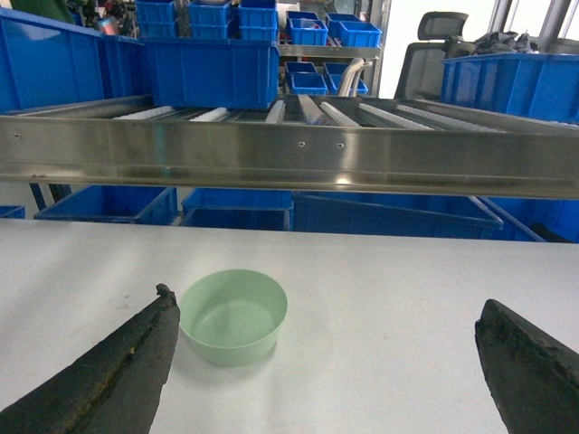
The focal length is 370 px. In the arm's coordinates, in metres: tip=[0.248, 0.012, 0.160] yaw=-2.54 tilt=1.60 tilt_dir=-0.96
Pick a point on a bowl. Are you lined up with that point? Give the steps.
Bowl: pixel (233, 316)
Going straight down, the gripper lands: below the image
Gap right in the image ≈ -0.086 m
Gap up in the image ≈ 0.255 m
Image right, in the arm's axes = (cos(yaw), sin(yaw)) = (cos(-2.54), sin(-2.54)) = (-0.824, -0.566)
Image up, in the arm's axes = (-sin(yaw), cos(yaw)) = (0.566, -0.824)
Move = gap right × image right + gap up × image up = -0.086 × (-0.824, -0.566) + 0.255 × (0.566, -0.824) = (0.215, -0.161) m
Target = tip + move = (0.248, 0.012) + (0.215, -0.161) = (0.463, -0.149) m
Distance to move = √(0.215² + (-0.161)²) = 0.269 m
Lined up (within 0.02 m)? 0.269 ≥ 0.02, so no
